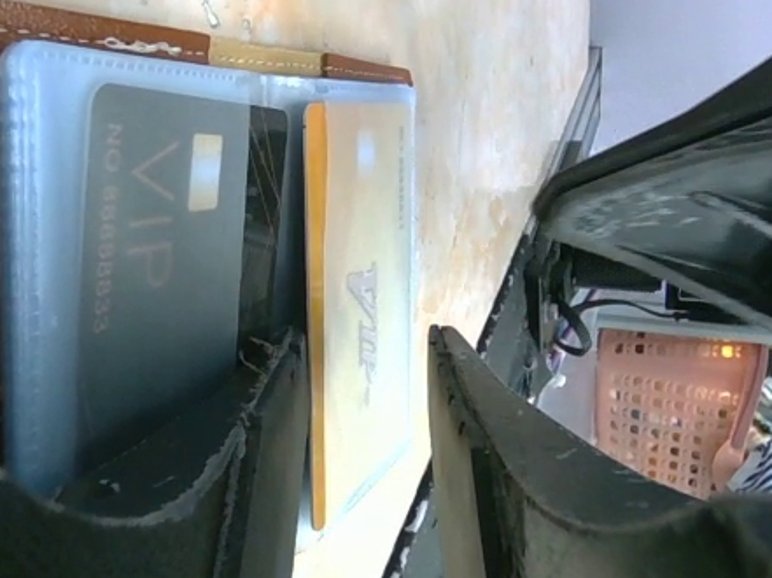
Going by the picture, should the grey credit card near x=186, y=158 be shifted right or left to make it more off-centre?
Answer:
left
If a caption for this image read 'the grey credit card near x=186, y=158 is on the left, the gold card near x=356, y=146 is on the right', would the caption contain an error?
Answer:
no
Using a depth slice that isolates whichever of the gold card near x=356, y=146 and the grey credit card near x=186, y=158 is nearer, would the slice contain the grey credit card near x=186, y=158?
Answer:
yes
